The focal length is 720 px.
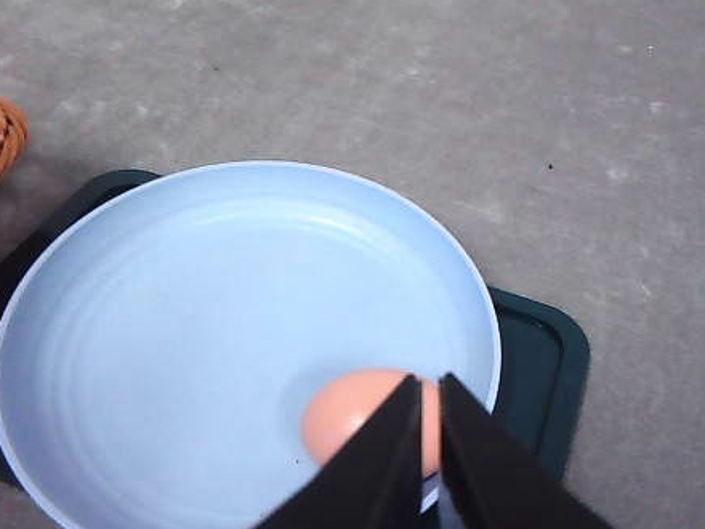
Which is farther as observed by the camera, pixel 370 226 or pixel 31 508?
pixel 370 226

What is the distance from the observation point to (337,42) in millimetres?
508

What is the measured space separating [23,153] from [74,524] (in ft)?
0.778

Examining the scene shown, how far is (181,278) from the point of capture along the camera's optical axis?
347mm

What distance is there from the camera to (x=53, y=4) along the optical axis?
0.522 metres

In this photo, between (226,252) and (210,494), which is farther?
(226,252)

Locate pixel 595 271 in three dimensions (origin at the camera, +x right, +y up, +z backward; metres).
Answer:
(0.128, -0.004, -0.374)

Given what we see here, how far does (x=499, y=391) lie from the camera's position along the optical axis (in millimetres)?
319

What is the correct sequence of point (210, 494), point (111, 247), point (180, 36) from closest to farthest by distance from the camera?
point (210, 494) < point (111, 247) < point (180, 36)

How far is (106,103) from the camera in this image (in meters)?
0.451

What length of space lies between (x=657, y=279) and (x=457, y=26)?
0.849ft

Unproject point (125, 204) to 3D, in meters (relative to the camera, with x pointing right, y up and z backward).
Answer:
(-0.104, 0.028, -0.348)

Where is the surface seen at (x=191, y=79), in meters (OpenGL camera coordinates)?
(-0.102, 0.119, -0.471)

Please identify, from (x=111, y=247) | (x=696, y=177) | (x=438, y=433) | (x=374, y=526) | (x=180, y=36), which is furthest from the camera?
(x=180, y=36)

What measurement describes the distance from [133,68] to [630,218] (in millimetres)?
323

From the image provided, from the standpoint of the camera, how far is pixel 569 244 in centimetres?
38.7

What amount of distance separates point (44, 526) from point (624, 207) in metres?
0.322

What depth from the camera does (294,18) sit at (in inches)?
20.68

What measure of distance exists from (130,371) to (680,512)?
0.765 feet

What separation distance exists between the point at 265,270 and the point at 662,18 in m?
0.405

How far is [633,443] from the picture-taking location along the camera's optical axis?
0.310 metres

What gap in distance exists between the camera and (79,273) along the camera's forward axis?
33.2cm

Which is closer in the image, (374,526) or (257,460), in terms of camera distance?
(374,526)
